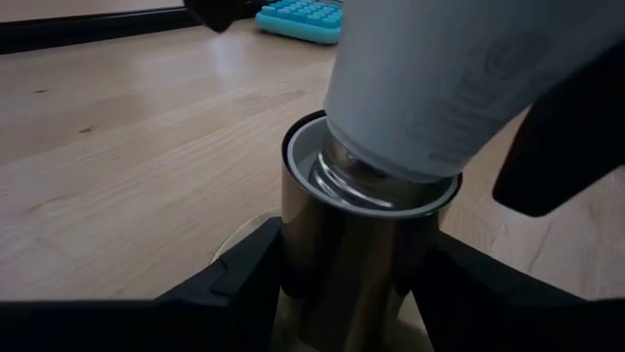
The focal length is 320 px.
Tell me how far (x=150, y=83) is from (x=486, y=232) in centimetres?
25.5

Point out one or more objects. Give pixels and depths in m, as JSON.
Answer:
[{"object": "metal socket", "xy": [356, 248], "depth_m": 0.070}]

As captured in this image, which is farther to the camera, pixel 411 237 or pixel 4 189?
pixel 4 189

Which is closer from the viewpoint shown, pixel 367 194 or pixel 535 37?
pixel 535 37

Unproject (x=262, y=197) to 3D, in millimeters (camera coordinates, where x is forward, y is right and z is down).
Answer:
(160, -27, 9)

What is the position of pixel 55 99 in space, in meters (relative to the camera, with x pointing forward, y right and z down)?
(0.211, -0.175, -0.054)

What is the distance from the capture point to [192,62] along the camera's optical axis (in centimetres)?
29.1

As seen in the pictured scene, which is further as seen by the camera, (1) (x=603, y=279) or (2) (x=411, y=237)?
(1) (x=603, y=279)

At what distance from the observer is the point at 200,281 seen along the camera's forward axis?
0.210 feet

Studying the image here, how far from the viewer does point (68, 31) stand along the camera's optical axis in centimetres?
29.7

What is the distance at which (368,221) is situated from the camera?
0.210 ft

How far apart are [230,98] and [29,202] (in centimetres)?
14.1

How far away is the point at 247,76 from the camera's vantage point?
0.907 feet

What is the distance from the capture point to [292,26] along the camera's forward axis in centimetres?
35.9

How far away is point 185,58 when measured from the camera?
0.295 meters

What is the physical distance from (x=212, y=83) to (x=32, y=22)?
0.186m

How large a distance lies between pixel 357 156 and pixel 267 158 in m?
0.128

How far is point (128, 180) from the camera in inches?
6.19
